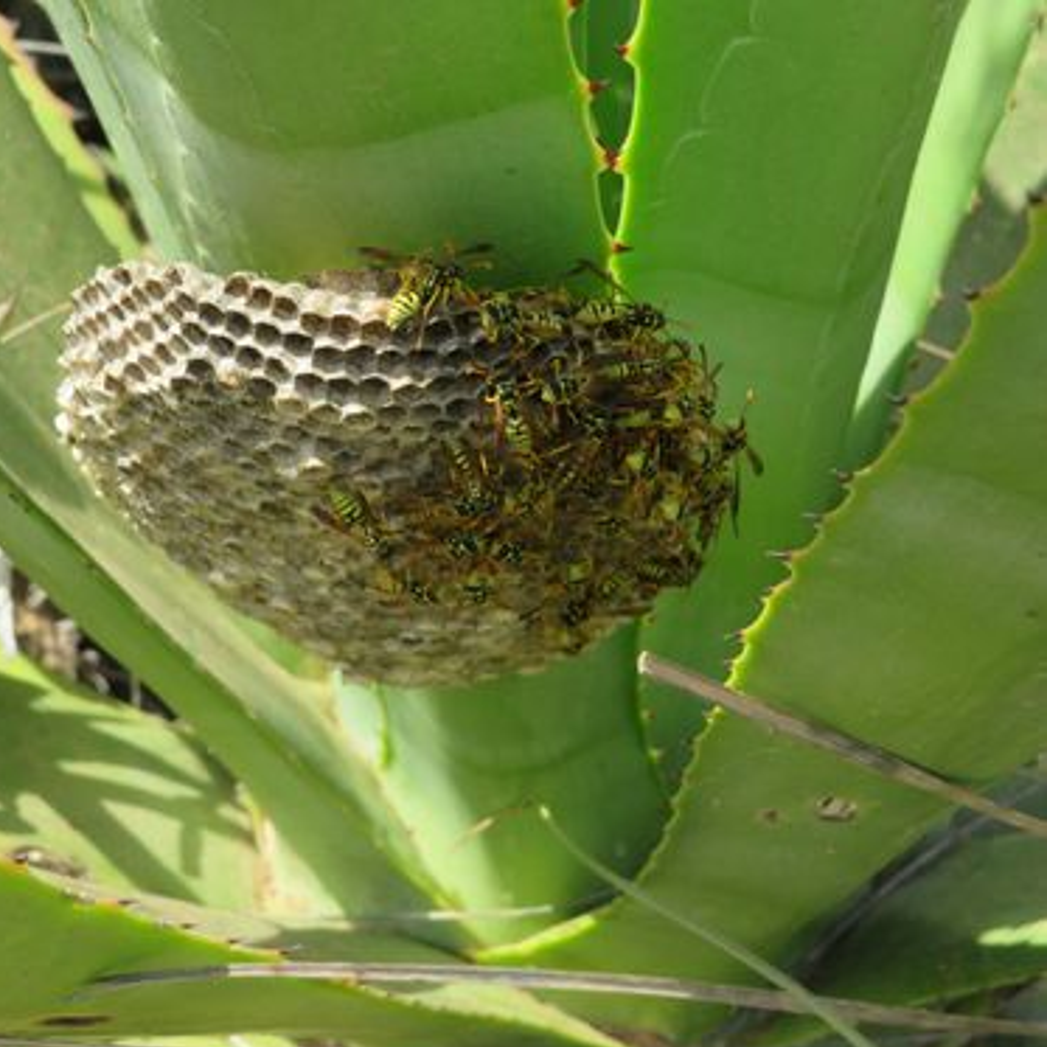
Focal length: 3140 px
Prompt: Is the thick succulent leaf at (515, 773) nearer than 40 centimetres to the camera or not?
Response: no

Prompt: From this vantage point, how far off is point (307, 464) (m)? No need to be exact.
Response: 0.48 metres

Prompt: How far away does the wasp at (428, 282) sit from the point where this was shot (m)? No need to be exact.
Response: 0.46 metres

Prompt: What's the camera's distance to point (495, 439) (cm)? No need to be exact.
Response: 47 centimetres

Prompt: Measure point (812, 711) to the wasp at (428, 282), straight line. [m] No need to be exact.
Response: 0.10 metres

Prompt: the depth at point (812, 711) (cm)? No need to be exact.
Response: 50 centimetres

